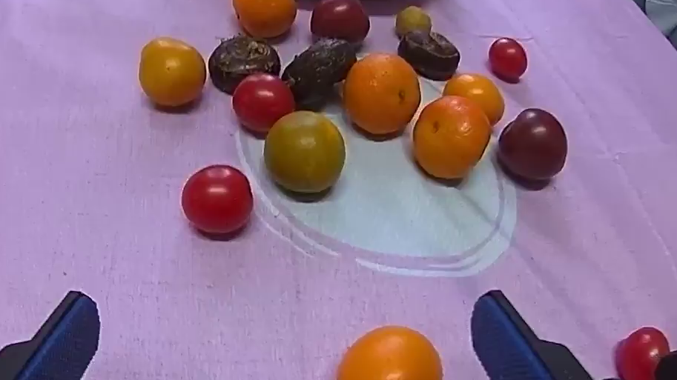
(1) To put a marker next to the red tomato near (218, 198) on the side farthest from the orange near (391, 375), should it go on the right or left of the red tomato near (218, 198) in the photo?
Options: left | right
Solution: left
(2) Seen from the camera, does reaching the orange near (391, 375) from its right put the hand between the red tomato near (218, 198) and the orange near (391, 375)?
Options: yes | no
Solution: no
